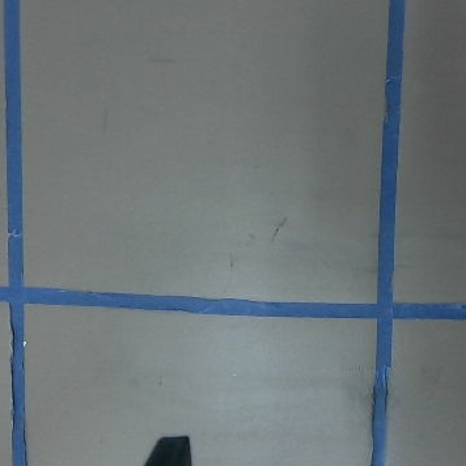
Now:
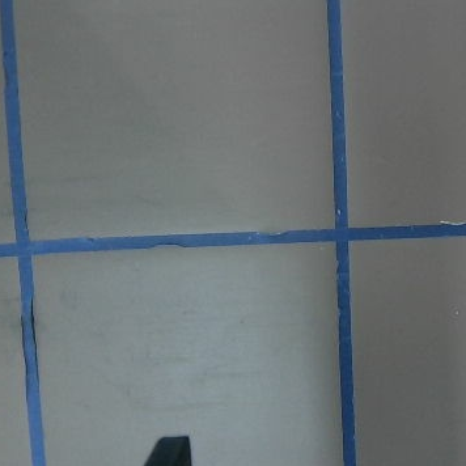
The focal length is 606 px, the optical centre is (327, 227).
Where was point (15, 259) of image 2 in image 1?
[374, 322]
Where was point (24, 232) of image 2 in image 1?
[388, 292]
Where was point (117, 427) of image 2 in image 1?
out of view
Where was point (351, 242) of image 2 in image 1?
out of view
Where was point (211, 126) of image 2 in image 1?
out of view
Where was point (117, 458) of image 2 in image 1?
out of view
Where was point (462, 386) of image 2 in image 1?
out of view
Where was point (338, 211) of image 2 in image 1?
out of view
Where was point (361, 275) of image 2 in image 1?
out of view
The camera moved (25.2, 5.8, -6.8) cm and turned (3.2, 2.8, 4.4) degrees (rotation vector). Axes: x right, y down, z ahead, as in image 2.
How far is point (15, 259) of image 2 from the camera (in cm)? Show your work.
In image 1: (374, 322)
Lens distortion: small
With the camera's turn undone = (374, 322) rotated by (-3.2, -2.8, -4.4) degrees = (353, 354)
Shift in x = 353 − 15 = 338 px
Pixels from centre = 353 − 327 = 26 px
Depth = (focal length × move right − pixels from centre × move ahead) ÷ shift = (606 × 25.2 − 26 × (-6.8)) ÷ 338 = (15271.2 − (-176.8)) ÷ 338 = 15448 ÷ 338 = 45.7 cm
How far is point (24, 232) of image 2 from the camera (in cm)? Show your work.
In image 1: (388, 292)
Lens distortion: small
With the camera's turn undone = (388, 292) rotated by (-3.2, -2.8, -4.4) degrees = (365, 322)
Shift in x = 365 − 24 = 341 px
Pixels from centre = 365 − 327 = 38 px
Depth = (focal length × move right − pixels from centre × move ahead) ÷ shift = (606 × 25.2 − 38 × (-6.8)) ÷ 341 = (15271.2 − (-258.4)) ÷ 341 = 15529.6 ÷ 341 = 45.5 cm
